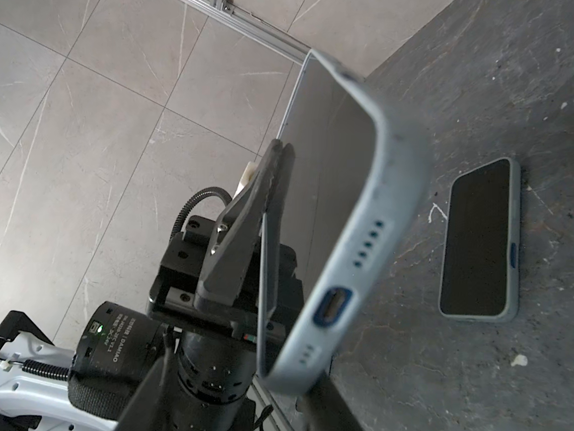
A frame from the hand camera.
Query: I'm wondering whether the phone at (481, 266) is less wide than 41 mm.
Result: no
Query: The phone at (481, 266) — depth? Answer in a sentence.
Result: The range from the camera to the phone at (481, 266) is 310 mm.
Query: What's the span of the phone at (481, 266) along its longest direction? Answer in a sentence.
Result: The longest side of the phone at (481, 266) is approximately 148 mm.
